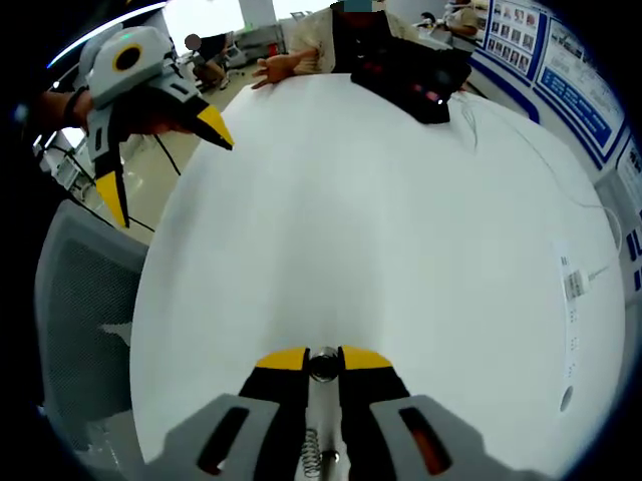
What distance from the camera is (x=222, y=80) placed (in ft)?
7.32

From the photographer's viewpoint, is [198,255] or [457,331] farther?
[198,255]

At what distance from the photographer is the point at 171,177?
1471 mm

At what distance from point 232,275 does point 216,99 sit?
10.041 feet

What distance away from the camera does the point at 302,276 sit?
0.595ft

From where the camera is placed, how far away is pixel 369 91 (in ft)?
1.06

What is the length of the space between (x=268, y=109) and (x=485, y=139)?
395 mm

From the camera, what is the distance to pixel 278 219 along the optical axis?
20.8 centimetres

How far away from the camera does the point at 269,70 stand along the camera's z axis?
1.135 ft

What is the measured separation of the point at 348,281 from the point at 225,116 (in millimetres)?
393

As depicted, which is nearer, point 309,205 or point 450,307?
point 450,307

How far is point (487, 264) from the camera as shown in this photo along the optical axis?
0.17 meters

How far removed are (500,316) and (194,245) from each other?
33.2cm

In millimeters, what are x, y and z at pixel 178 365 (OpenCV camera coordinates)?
(-147, 117, 149)

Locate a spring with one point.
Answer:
(312,450)

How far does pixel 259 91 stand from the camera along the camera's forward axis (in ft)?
1.20

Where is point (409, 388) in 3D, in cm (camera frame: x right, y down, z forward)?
(6.9, 11.4, 13.3)
